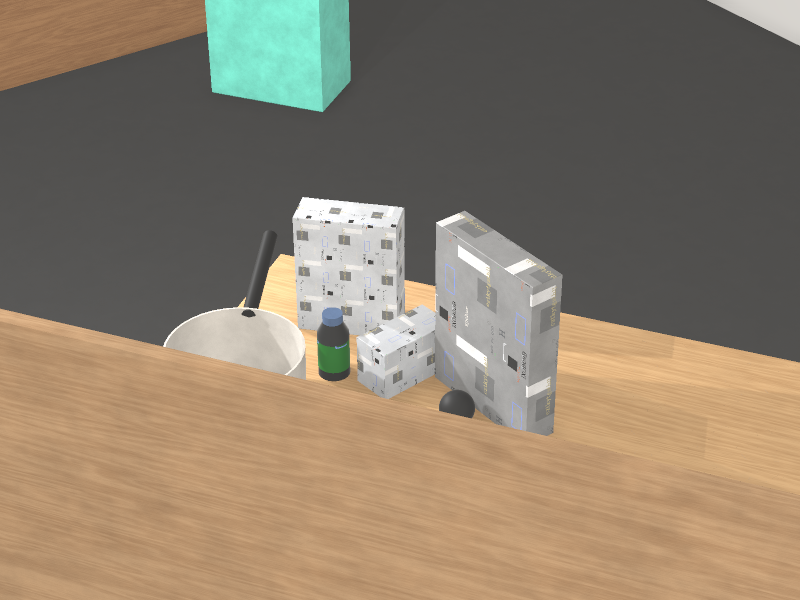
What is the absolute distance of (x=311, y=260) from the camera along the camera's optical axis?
2.51 metres

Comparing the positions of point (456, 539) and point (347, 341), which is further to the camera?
point (347, 341)

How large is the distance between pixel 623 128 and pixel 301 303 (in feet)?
8.60

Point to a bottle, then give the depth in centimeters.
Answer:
(333, 346), 244.0 centimeters

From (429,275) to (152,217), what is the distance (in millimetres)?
809

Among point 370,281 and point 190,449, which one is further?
point 370,281

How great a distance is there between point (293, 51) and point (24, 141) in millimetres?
837

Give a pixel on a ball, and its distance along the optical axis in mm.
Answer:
(457, 403), 2356 mm

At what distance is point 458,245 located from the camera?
230.4 cm

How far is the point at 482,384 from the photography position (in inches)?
93.75

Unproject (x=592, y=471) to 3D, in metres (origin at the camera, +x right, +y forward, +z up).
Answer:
(0.181, 1.582, -0.161)

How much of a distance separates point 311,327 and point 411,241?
6.317ft

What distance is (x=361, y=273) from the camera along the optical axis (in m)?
2.50

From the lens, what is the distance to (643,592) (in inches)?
64.61

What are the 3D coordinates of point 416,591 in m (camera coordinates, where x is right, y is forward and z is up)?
(0.017, 1.758, -0.305)

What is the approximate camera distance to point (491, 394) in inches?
93.35

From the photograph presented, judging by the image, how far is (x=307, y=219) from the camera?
247.0cm

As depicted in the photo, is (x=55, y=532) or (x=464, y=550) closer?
(x=464, y=550)

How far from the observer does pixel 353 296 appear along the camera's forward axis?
8.305ft
